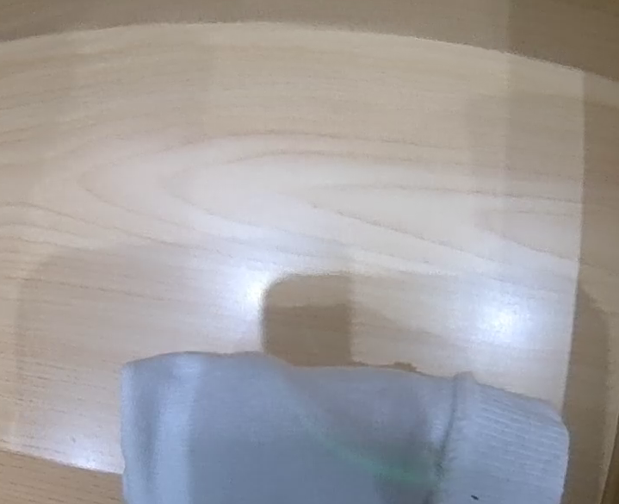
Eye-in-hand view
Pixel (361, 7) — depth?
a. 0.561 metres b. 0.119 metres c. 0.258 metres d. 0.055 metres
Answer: b.
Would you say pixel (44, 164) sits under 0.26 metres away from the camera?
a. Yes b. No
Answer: a.
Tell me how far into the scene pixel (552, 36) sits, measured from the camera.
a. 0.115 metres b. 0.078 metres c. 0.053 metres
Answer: a.
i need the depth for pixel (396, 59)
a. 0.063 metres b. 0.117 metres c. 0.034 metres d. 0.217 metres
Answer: b.
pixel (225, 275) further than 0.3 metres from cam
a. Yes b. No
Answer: b.
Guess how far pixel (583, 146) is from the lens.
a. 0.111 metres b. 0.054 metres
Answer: a.
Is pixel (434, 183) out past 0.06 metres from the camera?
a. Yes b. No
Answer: a.
